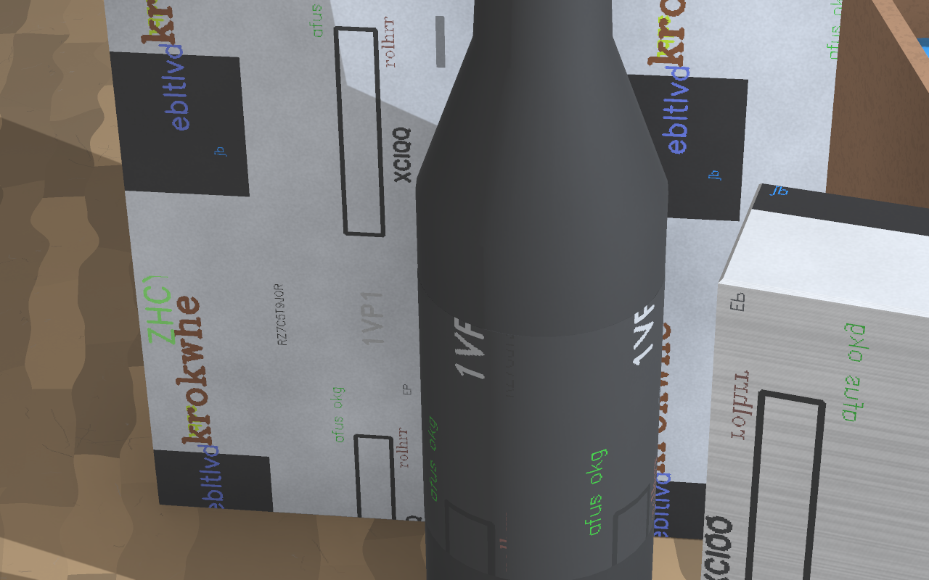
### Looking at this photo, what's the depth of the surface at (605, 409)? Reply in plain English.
The camera sees the surface at (605, 409) at a depth of 557 mm.

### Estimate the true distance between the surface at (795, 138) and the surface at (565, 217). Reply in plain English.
The 3D distance between the surface at (795, 138) and the surface at (565, 217) comes to 84 mm.

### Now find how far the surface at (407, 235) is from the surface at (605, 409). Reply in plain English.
Measured in 3D, the distance from the surface at (605, 409) to the surface at (407, 235) is 84 mm.

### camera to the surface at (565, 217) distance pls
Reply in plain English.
The surface at (565, 217) is at a depth of 526 mm.

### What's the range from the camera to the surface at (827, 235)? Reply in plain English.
The camera sees the surface at (827, 235) at a depth of 452 mm.

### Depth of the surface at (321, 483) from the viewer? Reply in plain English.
The surface at (321, 483) is at a depth of 660 mm.

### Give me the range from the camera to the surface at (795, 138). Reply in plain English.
The z-distance from the camera to the surface at (795, 138) is 581 mm.

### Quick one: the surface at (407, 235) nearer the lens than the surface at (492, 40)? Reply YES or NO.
NO

